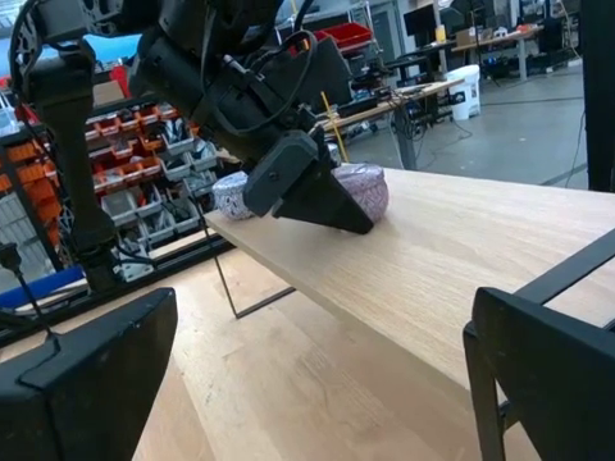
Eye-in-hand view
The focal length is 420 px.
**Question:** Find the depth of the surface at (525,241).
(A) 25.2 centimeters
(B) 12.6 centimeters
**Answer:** (A) 25.2 centimeters

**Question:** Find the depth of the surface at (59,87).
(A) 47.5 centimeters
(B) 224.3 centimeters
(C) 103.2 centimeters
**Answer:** (A) 47.5 centimeters

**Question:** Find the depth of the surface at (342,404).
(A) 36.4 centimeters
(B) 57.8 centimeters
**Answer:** (A) 36.4 centimeters

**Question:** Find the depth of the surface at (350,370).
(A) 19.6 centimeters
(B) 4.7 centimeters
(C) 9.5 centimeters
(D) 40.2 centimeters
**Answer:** (D) 40.2 centimeters

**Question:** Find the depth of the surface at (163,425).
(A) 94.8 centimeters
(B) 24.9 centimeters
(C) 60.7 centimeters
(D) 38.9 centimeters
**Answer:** (D) 38.9 centimeters

